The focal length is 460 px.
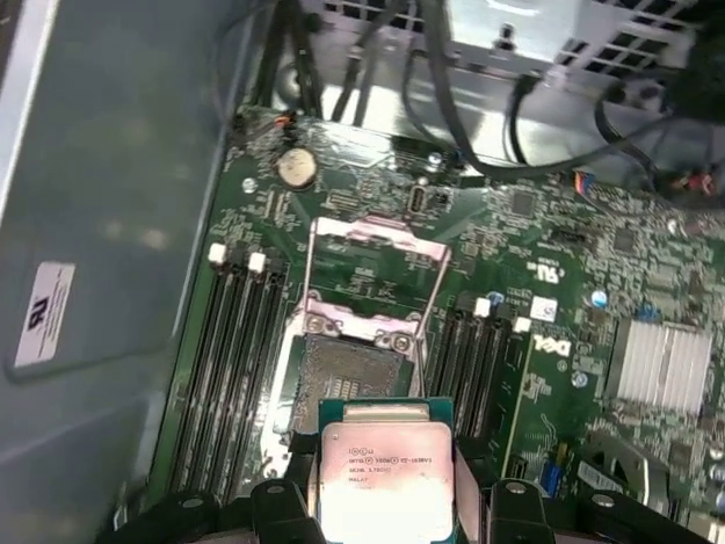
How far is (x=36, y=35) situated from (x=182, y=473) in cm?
21.2

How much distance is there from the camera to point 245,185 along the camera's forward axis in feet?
0.81

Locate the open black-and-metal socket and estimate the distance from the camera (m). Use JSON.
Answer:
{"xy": [346, 363], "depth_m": 0.241}

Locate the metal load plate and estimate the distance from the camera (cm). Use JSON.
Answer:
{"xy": [375, 239], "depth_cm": 24.8}

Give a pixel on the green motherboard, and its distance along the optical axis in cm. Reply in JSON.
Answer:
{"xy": [548, 225], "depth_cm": 25.1}

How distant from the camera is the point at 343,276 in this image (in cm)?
24.8

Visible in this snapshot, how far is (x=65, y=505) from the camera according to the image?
173 millimetres

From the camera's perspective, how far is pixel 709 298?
249 millimetres

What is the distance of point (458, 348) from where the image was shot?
0.24 m

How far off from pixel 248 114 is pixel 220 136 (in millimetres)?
21

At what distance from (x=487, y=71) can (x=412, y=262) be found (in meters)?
0.12

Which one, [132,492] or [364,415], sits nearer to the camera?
[364,415]

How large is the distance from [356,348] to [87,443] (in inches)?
4.97

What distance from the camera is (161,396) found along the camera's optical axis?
0.24 m

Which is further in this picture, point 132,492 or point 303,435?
point 132,492

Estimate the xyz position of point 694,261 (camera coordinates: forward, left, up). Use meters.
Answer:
(0.250, -0.182, 0.006)

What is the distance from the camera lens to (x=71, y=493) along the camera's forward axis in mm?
175

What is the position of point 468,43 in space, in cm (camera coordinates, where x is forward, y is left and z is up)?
(17.1, -3.9, 8.5)

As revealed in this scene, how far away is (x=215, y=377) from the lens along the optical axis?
0.24m

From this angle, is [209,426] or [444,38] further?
[209,426]
